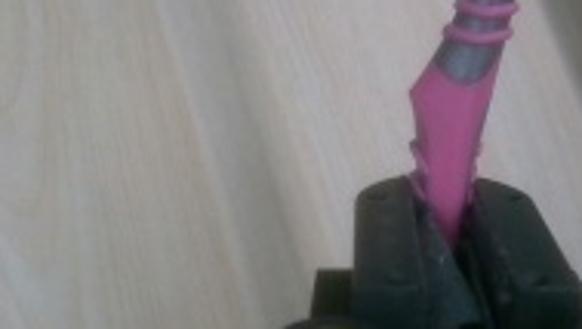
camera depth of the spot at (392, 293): 7.3 cm.
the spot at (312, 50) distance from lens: 19.7 cm.
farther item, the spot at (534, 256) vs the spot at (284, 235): The spot at (284, 235).
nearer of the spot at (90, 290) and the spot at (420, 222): The spot at (420, 222).
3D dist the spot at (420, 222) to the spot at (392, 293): 1.9 cm.
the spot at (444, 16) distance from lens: 19.9 cm.
